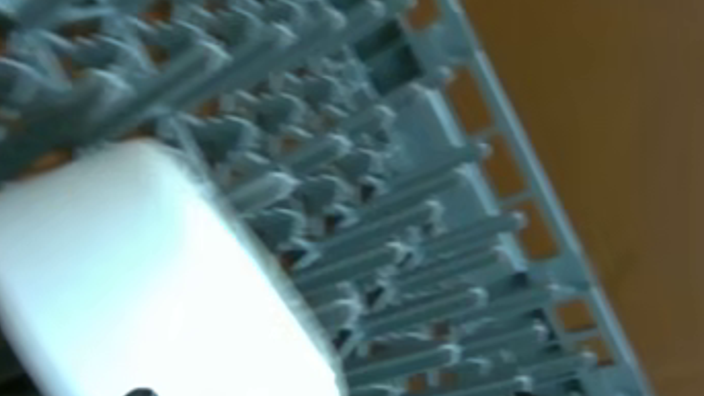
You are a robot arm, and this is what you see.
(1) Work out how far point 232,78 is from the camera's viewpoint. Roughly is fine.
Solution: about 13 inches
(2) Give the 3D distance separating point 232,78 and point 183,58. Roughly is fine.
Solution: about 2 inches
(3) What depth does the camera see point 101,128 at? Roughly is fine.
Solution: about 10 inches
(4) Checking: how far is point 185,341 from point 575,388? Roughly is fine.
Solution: about 17 inches
